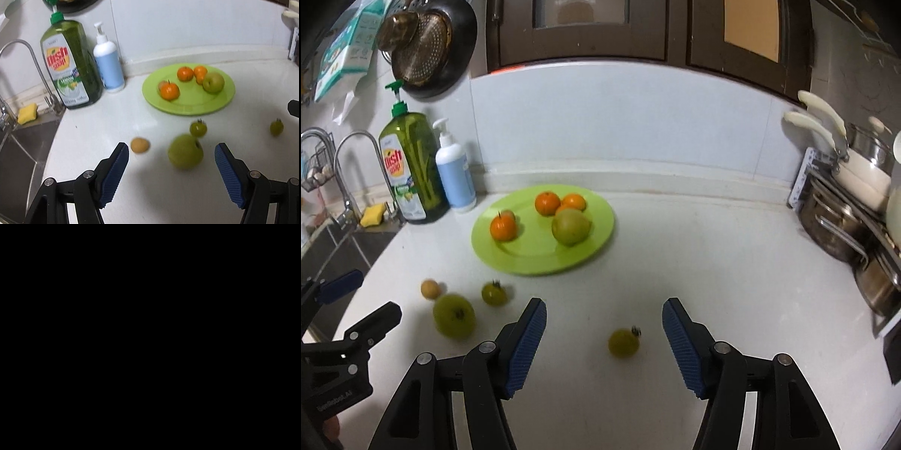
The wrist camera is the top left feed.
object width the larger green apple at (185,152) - 0.043 metres
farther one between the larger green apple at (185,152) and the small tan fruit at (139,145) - the small tan fruit
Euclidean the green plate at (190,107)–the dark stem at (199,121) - 0.060 metres
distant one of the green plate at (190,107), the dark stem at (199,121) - the green plate
